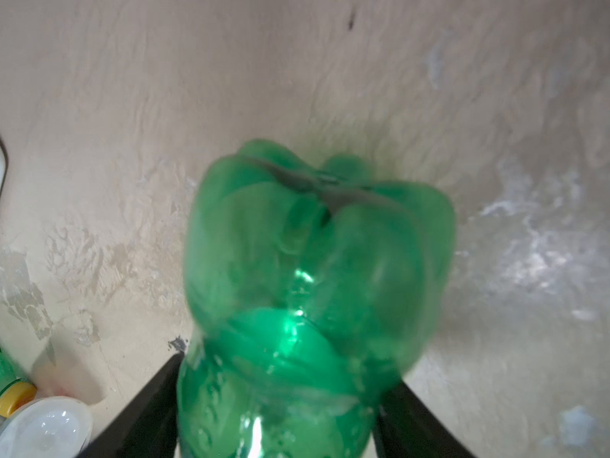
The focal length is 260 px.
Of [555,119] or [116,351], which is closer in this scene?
[555,119]

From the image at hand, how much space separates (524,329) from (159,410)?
11.3cm

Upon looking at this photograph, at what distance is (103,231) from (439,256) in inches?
6.79

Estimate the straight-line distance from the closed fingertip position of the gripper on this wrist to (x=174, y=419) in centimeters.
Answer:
3.5

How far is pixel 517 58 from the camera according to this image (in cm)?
7.2

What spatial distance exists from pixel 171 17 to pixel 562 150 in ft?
0.433

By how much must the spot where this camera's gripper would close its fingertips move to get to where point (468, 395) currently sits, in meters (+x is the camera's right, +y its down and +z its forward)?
(0.072, 0.009, 0.011)

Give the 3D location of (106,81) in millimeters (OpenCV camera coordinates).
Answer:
(-92, -64, 109)

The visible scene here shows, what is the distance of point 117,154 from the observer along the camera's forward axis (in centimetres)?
12.0

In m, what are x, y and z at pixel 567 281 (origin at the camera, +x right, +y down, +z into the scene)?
(0.076, 0.014, 0.085)

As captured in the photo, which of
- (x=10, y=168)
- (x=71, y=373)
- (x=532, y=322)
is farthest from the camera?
(x=71, y=373)

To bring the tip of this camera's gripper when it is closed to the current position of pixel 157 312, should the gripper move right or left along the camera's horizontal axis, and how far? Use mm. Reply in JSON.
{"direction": "left", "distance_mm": 79}

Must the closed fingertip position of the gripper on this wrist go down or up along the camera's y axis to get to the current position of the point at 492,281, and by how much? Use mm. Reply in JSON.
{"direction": "up", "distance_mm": 34}

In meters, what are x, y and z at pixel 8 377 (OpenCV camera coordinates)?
(-0.326, 0.153, 0.249)

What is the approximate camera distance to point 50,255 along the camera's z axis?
16.8 centimetres

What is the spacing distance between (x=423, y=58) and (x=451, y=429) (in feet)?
0.420

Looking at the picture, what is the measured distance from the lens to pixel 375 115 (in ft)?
0.277

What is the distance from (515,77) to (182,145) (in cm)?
11.4

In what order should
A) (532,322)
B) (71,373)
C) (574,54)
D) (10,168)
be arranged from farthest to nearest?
1. (71,373)
2. (10,168)
3. (532,322)
4. (574,54)

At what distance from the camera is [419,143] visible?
84 mm

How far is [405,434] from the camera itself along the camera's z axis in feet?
0.212

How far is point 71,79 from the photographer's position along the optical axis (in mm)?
115

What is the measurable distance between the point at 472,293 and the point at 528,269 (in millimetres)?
16

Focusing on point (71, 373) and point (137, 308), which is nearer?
point (137, 308)

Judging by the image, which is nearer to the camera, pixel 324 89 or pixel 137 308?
pixel 324 89

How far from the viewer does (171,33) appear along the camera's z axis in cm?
9.4

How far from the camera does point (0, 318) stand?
0.233 metres
